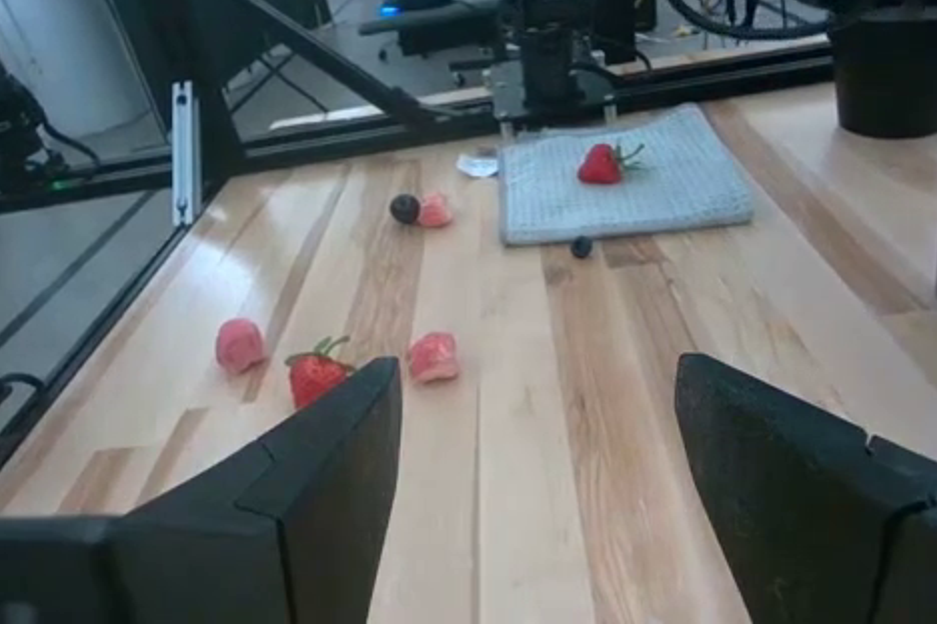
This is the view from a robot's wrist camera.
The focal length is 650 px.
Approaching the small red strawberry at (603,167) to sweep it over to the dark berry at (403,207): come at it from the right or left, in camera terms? right
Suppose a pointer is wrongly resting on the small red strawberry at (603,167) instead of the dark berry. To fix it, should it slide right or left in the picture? left
